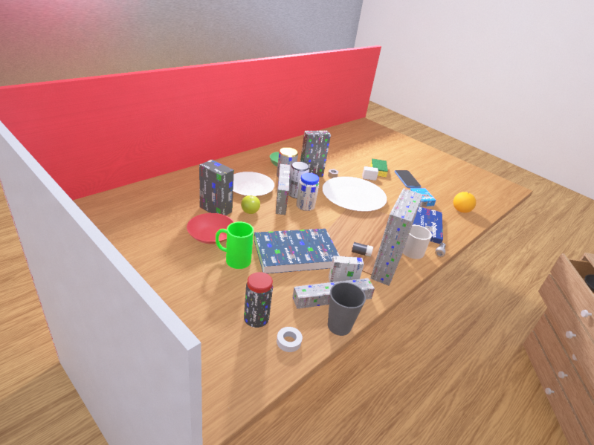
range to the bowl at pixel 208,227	1.31 m.
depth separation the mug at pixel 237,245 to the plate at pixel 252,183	0.44 m.
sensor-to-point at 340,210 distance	1.49 m.
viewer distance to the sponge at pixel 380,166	1.76 m.
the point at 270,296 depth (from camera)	0.97 m.
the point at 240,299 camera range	1.08 m.
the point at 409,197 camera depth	1.16 m.
